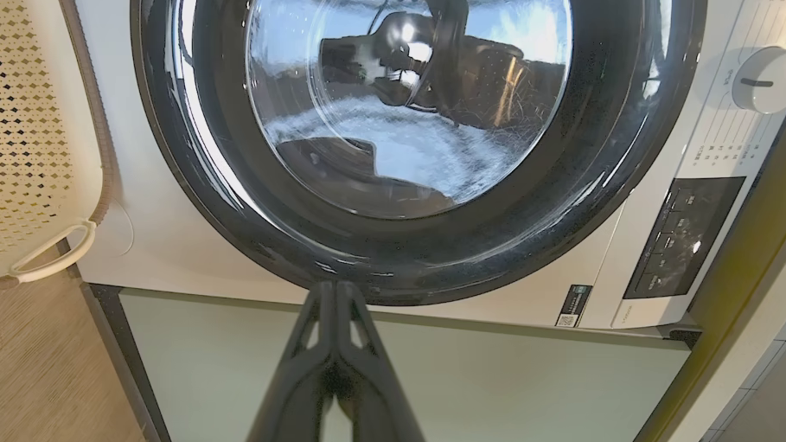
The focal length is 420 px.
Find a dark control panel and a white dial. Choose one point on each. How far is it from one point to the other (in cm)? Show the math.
Dark control panel: at (682, 233), depth ≈ 44.2 cm
White dial: at (770, 79), depth ≈ 34.8 cm
Gap in the image plane ≈ 13.5 cm
Depth gap = 44.2 − 34.8 = 9.4 cm
Straight-line distance = √(gap in the image plane² + depth gap²) = √(13.5² + 9.4²) = 16.5 cm
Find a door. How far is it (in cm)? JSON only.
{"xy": [649, 103], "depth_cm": 36.6}
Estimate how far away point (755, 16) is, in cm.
33.5
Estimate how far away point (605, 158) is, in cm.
38.8
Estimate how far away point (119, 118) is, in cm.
47.5
